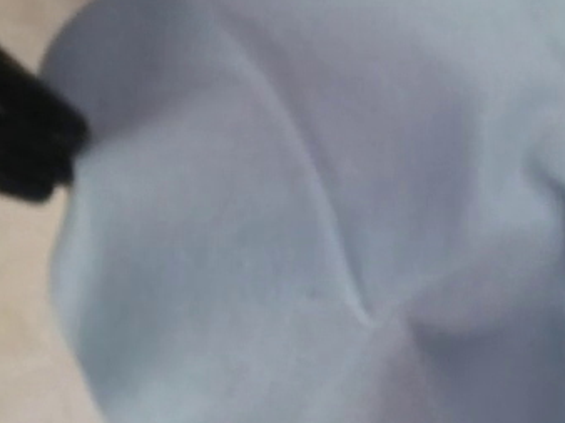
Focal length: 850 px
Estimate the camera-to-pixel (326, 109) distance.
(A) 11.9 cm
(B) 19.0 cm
A
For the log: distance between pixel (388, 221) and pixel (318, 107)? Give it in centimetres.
1.9 cm
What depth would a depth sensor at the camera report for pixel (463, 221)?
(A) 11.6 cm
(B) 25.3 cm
A
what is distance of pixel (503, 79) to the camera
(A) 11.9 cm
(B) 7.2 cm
A
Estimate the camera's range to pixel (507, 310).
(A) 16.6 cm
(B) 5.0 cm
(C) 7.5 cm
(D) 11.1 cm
D
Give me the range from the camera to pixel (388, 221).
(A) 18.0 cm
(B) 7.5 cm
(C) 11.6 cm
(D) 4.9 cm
C
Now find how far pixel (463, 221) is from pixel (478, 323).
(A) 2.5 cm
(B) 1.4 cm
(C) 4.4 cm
B
